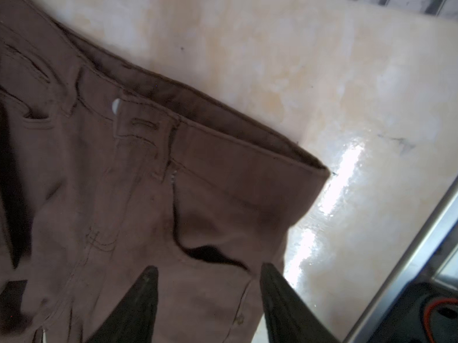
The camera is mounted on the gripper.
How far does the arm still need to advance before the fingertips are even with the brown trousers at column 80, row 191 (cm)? 10.6
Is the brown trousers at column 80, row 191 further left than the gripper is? yes
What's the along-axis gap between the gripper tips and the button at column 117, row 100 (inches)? 4.7
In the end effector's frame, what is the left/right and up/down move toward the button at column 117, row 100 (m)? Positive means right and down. (-0.081, -0.063)
